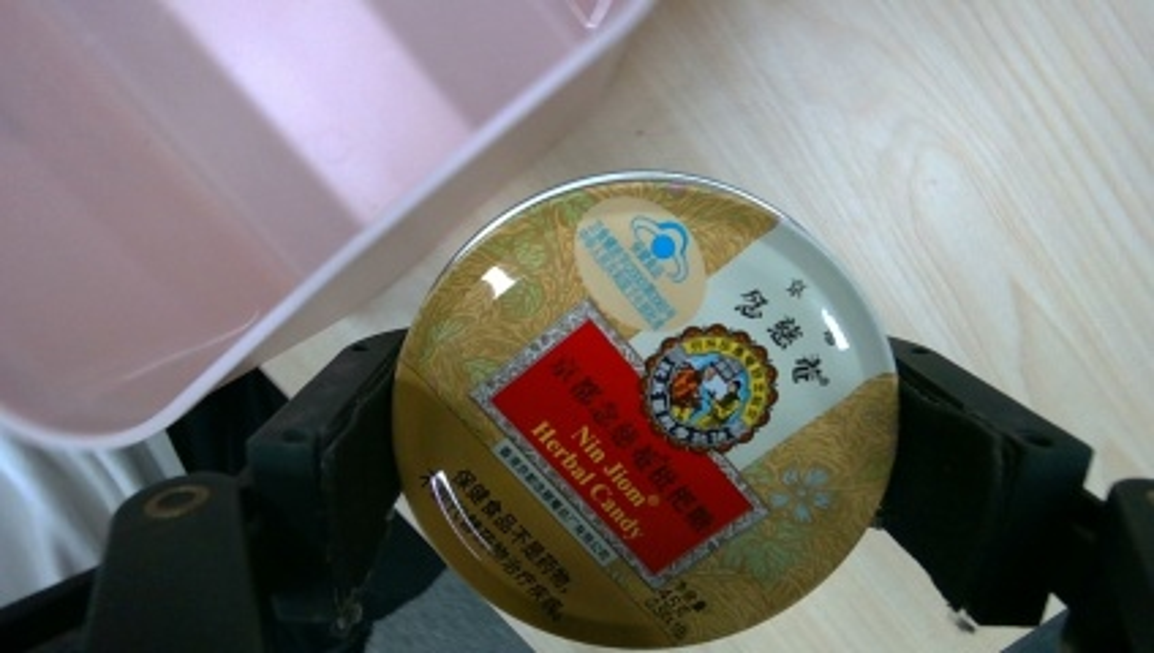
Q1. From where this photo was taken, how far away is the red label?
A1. Around 7.0 centimeters.

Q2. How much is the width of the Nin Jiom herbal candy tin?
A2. 5.9 centimeters wide.

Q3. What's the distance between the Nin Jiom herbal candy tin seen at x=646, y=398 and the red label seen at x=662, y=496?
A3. Looks like 1.2 centimeters.

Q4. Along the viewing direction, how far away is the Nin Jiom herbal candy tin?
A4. Its depth is about 6.8 centimeters.

